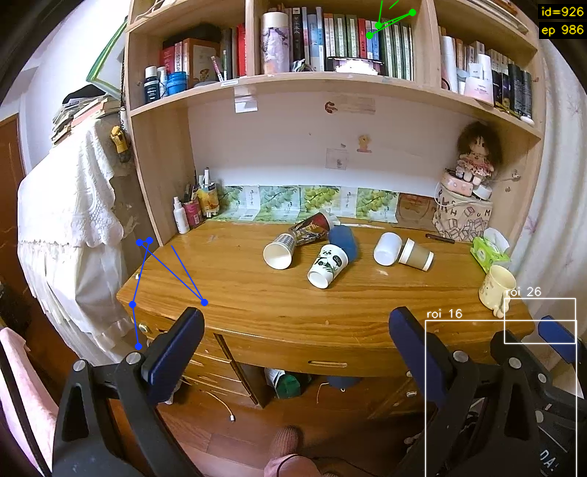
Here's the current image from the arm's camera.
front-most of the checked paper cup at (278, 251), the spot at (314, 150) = The checked paper cup at (278, 251)
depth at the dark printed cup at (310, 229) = 0.616m
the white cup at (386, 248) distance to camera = 0.536m
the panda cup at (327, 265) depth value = 0.483m
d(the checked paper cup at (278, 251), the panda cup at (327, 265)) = 0.129m
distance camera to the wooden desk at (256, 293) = 0.494m
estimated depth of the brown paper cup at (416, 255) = 0.512m
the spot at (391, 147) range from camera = 0.654m
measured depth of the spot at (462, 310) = 0.405m
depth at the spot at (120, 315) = 0.570m
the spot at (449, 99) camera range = 0.322m
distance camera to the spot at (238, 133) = 0.714m
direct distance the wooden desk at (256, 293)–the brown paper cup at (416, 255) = 0.404m
